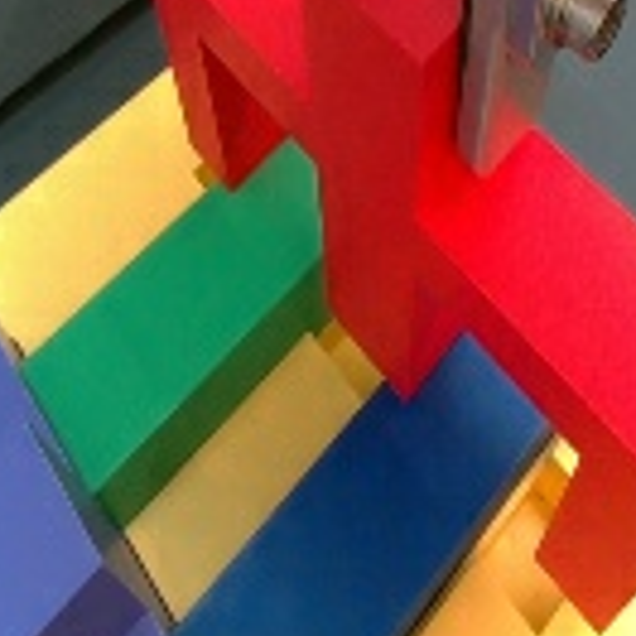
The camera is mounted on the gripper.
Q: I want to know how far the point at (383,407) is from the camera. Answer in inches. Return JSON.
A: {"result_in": 8.0}
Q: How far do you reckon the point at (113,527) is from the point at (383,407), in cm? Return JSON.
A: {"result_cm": 7.5}
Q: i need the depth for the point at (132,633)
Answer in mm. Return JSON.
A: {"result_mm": 177}
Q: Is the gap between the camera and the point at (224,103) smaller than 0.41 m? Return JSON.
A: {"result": true}
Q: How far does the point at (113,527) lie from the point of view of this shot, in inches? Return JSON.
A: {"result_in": 8.2}
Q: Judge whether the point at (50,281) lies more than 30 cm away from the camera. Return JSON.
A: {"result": false}
